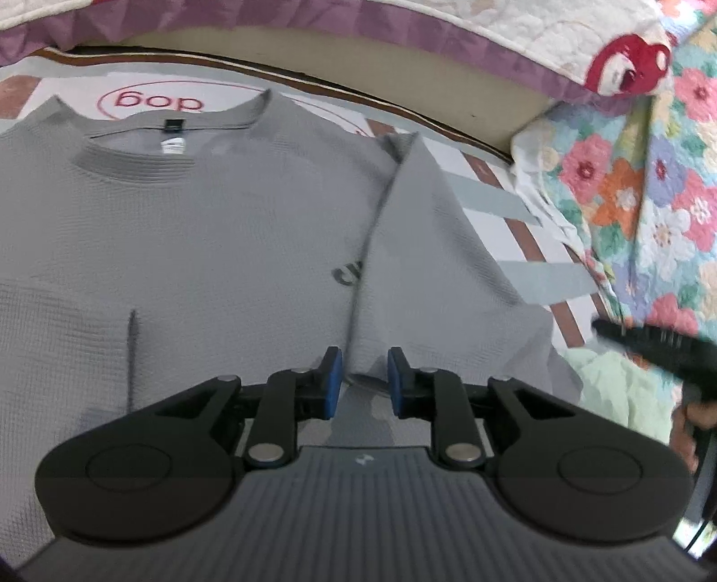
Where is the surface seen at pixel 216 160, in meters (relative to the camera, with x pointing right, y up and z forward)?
(-0.096, 0.087, 0.201)

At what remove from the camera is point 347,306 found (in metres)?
0.202

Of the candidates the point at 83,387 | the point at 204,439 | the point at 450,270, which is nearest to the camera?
the point at 204,439

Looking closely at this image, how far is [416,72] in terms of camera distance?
38.1 cm

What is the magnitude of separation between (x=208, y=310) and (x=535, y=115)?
2.120 feet

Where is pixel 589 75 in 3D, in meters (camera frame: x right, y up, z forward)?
(0.387, 0.355, 0.372)

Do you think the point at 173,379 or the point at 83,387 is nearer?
the point at 83,387

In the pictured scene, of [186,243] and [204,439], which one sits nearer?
[204,439]

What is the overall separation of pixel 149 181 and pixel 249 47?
0.778ft

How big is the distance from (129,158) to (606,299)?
73.5cm

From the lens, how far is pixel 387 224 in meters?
0.248

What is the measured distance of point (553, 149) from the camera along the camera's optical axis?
1.771 feet

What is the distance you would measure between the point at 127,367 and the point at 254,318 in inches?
2.84

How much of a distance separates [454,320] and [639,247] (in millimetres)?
628

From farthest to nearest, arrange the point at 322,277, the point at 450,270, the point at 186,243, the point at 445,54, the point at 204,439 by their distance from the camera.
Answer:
the point at 445,54 > the point at 450,270 > the point at 322,277 > the point at 186,243 > the point at 204,439

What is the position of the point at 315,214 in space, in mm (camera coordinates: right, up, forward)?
(-29, 52, 225)

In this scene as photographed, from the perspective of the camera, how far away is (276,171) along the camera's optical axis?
225 mm

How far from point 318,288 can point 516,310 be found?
160 mm

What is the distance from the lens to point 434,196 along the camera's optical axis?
0.283m

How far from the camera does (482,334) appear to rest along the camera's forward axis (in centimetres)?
22.0

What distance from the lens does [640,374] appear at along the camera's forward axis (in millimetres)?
376

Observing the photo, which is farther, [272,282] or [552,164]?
[552,164]

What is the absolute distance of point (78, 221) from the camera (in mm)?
132
